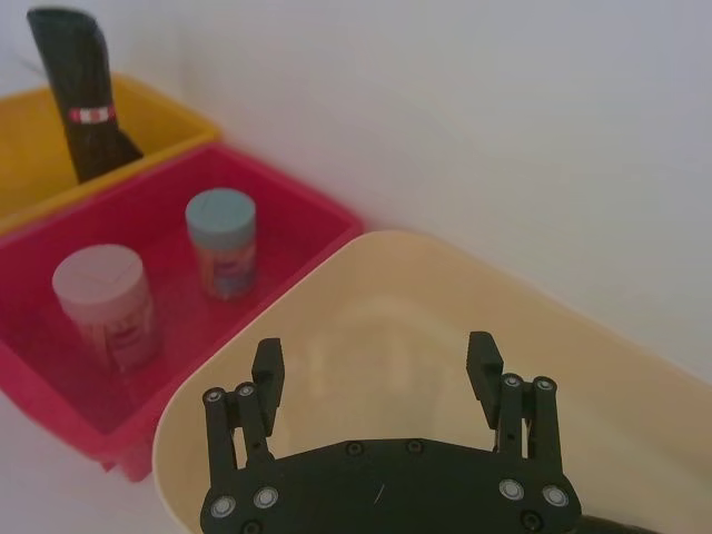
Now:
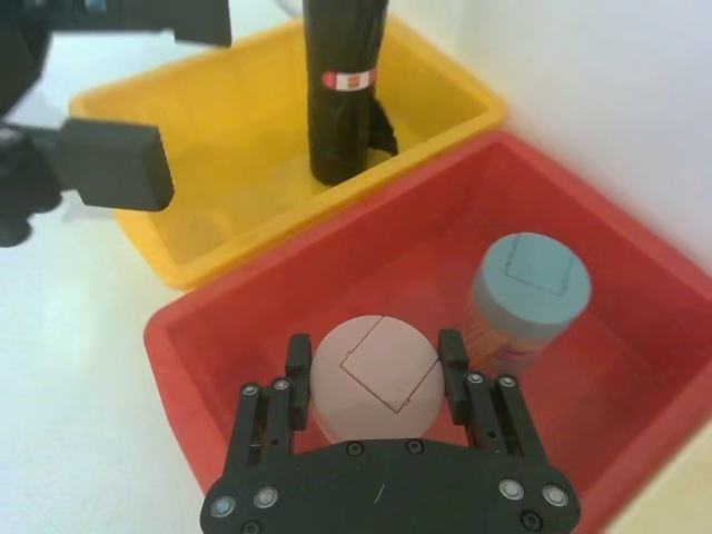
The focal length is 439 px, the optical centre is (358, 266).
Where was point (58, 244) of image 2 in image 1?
out of view
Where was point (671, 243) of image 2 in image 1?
[325, 193]
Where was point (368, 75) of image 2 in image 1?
[106, 110]
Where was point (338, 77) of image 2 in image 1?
[81, 112]
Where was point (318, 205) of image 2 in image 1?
[72, 194]
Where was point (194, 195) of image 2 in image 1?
out of view
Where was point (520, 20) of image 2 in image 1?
[210, 72]
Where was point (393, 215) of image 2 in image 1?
[137, 200]
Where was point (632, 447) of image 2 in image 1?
[281, 285]
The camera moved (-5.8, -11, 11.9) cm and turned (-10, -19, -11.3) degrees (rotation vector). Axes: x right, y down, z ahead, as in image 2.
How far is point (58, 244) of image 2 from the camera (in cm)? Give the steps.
Match in image 1: out of view, so can't triangulate
Depth by eye ≈ 30.2 cm
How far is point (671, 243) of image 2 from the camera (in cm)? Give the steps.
Match in image 1: (325, 193)
Lens distortion: small
Corrected for the turn = (325, 193) rotated by (10, 19, 11.3) degrees = (499, 116)
Parallax in x = 499 - 671 = -172 px
Pixels from centre = 499 - 358 = 141 px
Depth = (focal length * move right - pixels from centre * move ahead) / parallax = (439 * (-5.8) - 141 * 11.9) / (-172) = (-2546.2 - 1677.9) / (-172) = -4224.1 / (-172) = 24.6 cm
